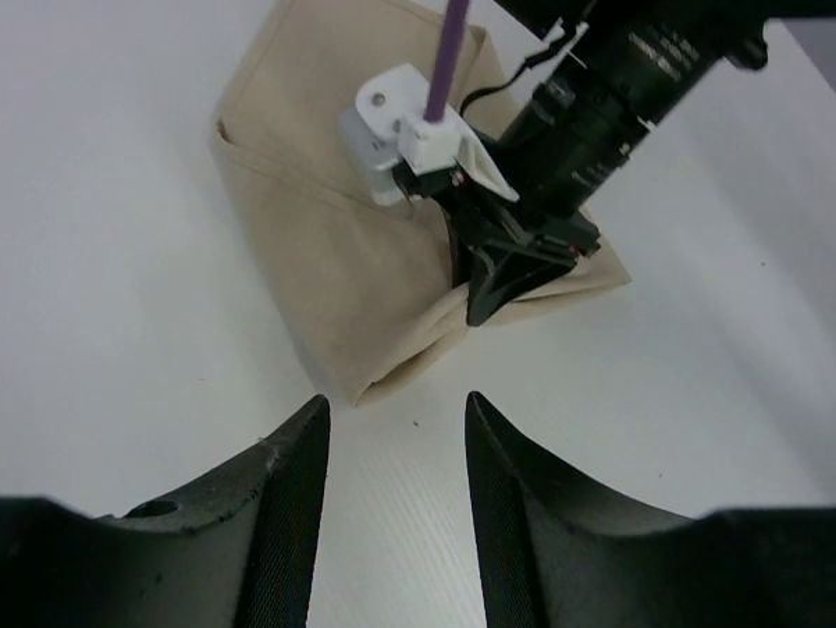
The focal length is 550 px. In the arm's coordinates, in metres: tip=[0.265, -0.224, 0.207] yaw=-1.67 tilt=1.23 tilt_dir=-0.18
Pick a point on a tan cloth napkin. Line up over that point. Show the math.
Tan cloth napkin: at (358, 270)
Spot straight below the gripper: (326, 475)
Gap right in the image ≈ 0.015 m
Gap up in the image ≈ 0.134 m
Image right, in the arm's axes = (cos(yaw), sin(yaw)) = (cos(-1.67), sin(-1.67)) = (-0.099, -0.995)
Image up, in the arm's axes = (-sin(yaw), cos(yaw)) = (0.995, -0.099)
Move = gap right * image right + gap up * image up = 0.015 * (-0.099, -0.995) + 0.134 * (0.995, -0.099) = (0.132, -0.028) m
Target = tip + move = (0.265, -0.224) + (0.132, -0.028) = (0.397, -0.252) m
Distance to move = sqrt(0.132^2 + (-0.028)^2) = 0.135 m
Lined up before moving (within 0.02 m)? 0.135 >= 0.02, so no
